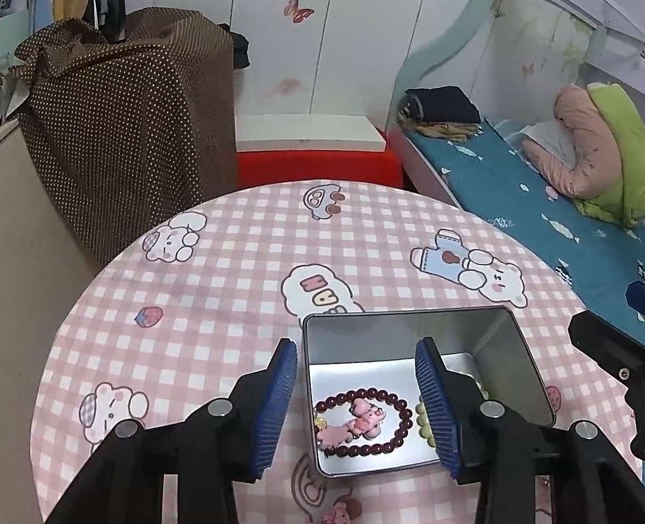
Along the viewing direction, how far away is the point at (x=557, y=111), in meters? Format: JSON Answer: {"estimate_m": 1.162}
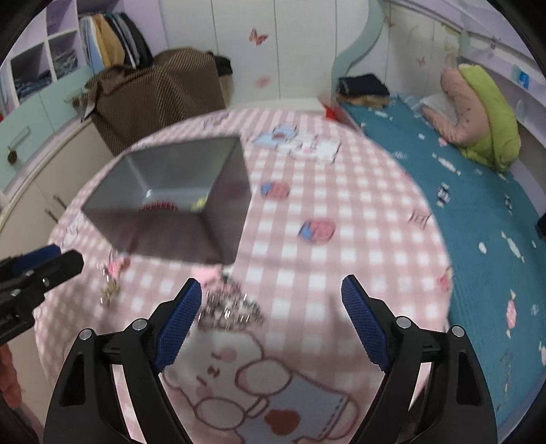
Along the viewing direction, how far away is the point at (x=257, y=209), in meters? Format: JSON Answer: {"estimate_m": 0.209}
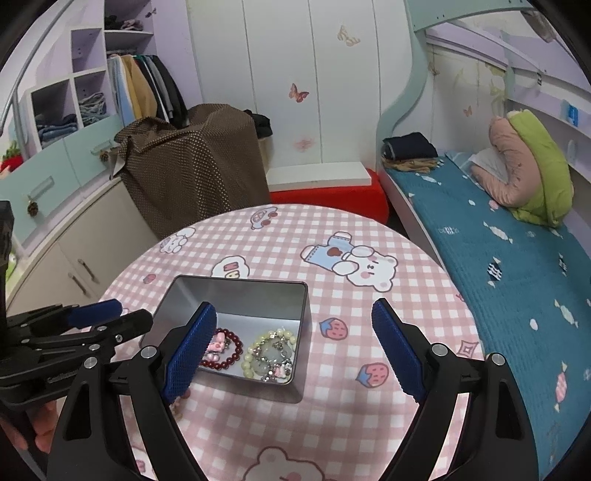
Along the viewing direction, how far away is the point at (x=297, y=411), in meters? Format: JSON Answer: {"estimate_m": 0.169}
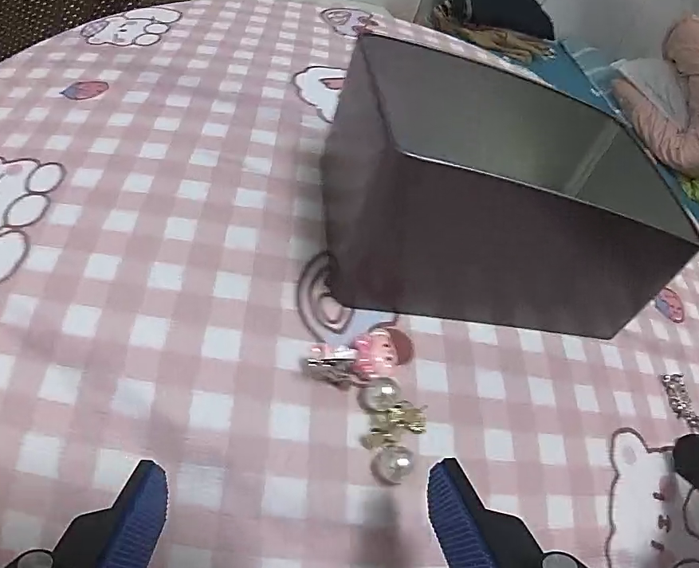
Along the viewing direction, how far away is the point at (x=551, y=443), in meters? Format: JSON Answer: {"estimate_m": 0.169}
